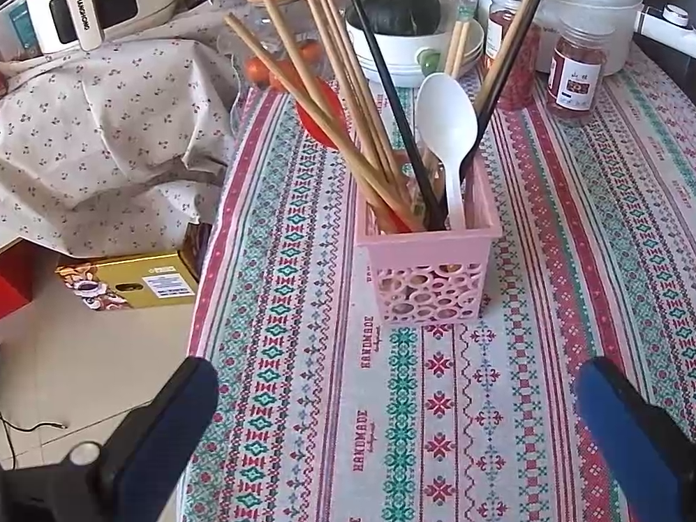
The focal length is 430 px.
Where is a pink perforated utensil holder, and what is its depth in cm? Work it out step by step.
Position in the image: (428, 278)
Opposite edges: (369, 272), (501, 228)
Apparent size = √((501 − 369)² + (272 − 228)²) = 139 px
True size ≈ 7.9 cm
Distance from the camera = focal length × true size ÷ apparent size = 430 × 7.9 ÷ 139 = 24.4 cm
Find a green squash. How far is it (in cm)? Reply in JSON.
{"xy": [401, 7], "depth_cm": 43.3}
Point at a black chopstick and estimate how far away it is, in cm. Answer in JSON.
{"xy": [435, 212], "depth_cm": 26.2}
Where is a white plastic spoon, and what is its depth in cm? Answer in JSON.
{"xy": [443, 108], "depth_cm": 23.6}
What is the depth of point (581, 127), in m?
0.435
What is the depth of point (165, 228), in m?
0.678
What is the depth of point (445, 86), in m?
0.226
